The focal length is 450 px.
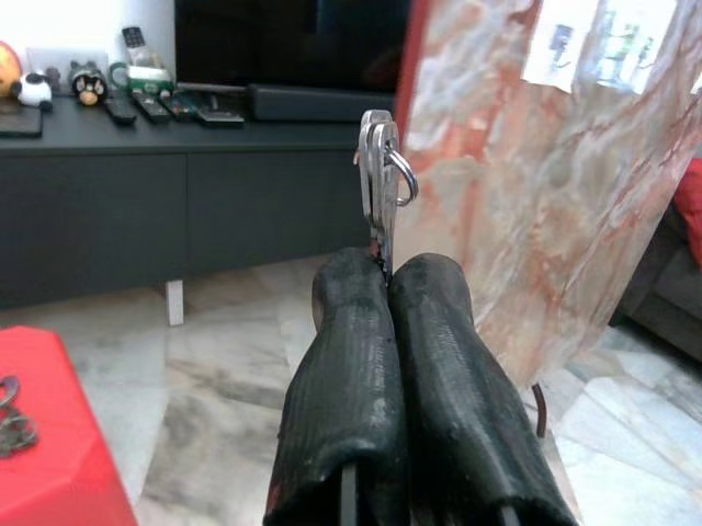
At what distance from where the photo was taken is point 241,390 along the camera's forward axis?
3.610 feet

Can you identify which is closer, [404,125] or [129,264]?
[404,125]

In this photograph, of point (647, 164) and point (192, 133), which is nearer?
point (647, 164)

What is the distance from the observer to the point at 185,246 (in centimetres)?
102.6

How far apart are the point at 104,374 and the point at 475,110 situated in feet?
3.422

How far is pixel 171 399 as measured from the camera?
103.9 cm

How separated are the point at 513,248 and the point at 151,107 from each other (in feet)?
2.782

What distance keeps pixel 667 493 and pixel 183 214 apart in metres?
1.330

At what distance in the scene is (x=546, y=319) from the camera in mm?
825

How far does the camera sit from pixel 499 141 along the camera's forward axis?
1.541 ft

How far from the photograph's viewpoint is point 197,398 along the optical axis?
1.056m

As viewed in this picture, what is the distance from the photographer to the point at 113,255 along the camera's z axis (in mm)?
942

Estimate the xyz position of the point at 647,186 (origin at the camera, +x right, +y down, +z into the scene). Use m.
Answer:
(0.548, -0.134, 0.826)

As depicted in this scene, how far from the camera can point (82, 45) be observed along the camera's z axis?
105.8cm

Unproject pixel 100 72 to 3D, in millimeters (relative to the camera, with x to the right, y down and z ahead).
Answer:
(-610, -447, 1068)

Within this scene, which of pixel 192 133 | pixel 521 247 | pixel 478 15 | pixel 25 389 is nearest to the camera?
pixel 478 15

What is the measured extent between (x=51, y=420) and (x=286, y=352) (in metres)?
0.776

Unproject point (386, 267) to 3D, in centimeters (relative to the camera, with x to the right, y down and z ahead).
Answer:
(0.7, 0.2, 9.7)

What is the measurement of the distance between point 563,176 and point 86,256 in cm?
89.8

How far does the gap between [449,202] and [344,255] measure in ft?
1.276

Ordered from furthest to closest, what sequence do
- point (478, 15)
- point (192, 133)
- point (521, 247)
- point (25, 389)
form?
point (192, 133), point (521, 247), point (25, 389), point (478, 15)

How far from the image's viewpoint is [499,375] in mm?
68
